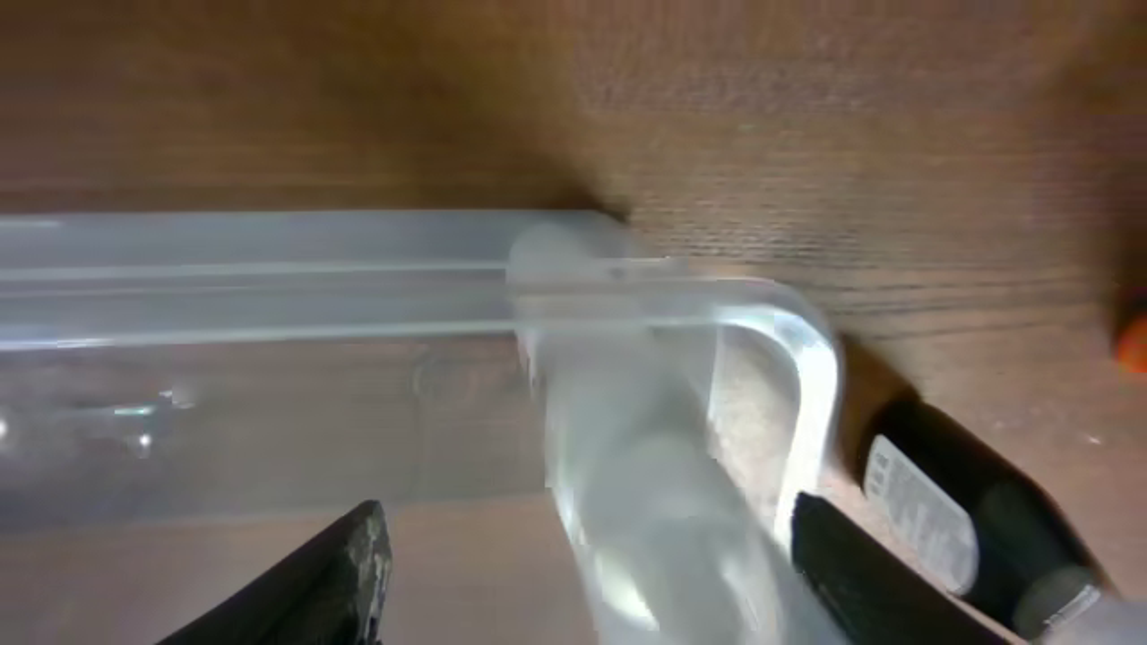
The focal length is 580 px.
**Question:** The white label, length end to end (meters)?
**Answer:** 0.054 m.

